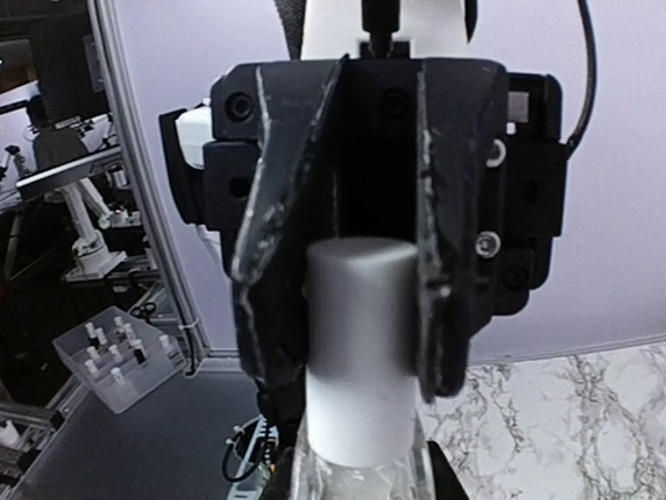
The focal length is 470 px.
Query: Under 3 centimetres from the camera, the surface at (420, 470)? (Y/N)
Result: N.
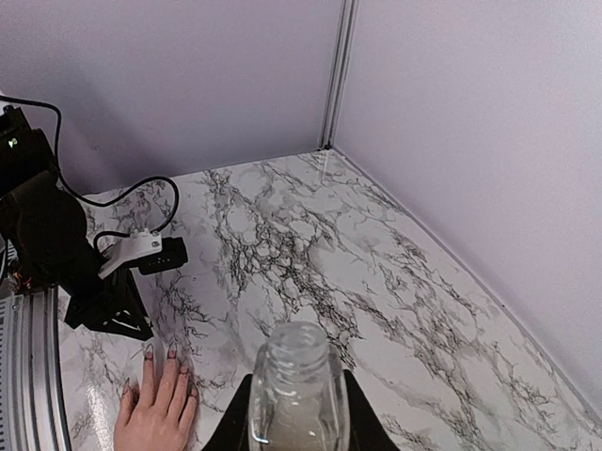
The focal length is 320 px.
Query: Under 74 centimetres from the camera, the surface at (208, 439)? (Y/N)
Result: Y.
